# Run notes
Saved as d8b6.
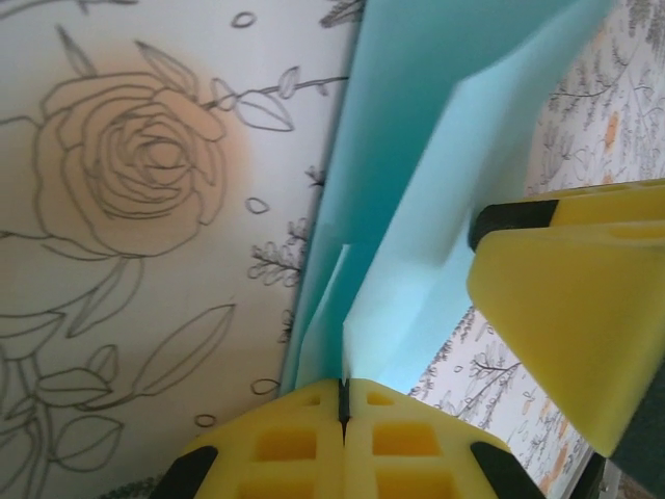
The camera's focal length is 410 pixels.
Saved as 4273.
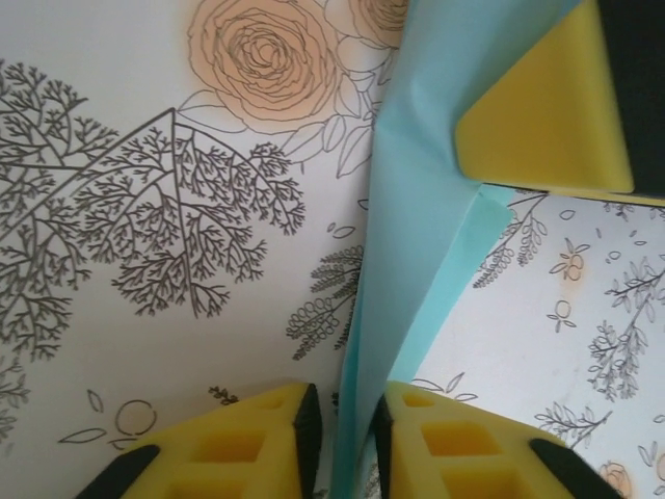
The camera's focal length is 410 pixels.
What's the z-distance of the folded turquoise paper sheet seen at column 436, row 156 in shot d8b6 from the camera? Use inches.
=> 4.2 inches or so.
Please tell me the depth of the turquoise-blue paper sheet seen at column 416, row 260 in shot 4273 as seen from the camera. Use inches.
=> Roughly 4.0 inches from the viewpoint.
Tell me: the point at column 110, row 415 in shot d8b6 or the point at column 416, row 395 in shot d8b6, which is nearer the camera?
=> Pretty sure it's the point at column 110, row 415 in shot d8b6.
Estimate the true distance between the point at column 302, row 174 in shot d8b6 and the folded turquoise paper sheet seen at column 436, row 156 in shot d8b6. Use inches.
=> My estimate is 1.7 inches.
